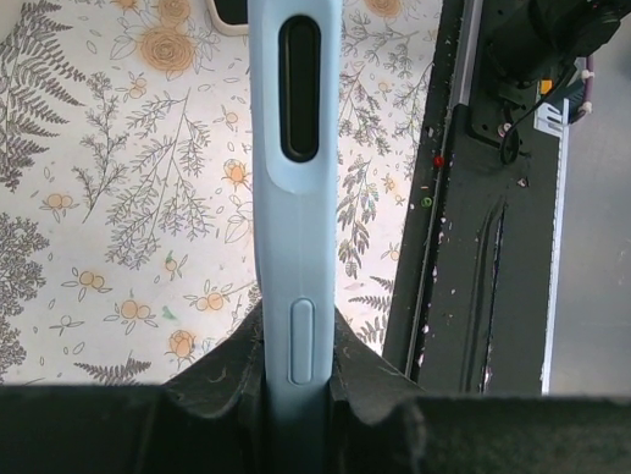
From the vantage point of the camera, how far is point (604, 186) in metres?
0.500

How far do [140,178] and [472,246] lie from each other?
0.289 m

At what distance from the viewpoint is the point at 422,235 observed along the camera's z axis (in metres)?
0.427

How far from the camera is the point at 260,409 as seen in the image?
8.3cm

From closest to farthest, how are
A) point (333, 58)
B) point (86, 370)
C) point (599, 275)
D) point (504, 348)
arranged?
1. point (333, 58)
2. point (86, 370)
3. point (504, 348)
4. point (599, 275)

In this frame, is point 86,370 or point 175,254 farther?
point 175,254

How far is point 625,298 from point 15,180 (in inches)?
21.50

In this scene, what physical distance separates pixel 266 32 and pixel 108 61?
1.198 feet

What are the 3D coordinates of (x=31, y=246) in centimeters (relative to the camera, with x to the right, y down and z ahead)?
(-19.7, 0.6, 32.2)

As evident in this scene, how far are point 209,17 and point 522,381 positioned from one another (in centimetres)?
41.4

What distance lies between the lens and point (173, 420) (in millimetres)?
40

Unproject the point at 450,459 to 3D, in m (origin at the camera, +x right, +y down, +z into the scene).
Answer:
(0.009, 0.015, 0.031)

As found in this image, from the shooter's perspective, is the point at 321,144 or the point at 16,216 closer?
the point at 321,144

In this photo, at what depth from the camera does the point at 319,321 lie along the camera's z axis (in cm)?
8.0

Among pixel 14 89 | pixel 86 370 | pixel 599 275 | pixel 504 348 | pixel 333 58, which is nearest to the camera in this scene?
pixel 333 58

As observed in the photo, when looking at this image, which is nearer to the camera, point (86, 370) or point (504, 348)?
point (86, 370)

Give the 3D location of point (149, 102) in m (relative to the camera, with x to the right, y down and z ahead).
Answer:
(-0.131, -0.107, 0.374)

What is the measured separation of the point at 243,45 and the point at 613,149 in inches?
15.84

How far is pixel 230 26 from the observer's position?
402 millimetres

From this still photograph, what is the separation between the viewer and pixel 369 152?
426 millimetres

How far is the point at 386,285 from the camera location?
1.307 feet

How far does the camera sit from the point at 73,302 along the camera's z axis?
1.055ft

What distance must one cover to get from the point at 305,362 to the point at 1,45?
391 millimetres
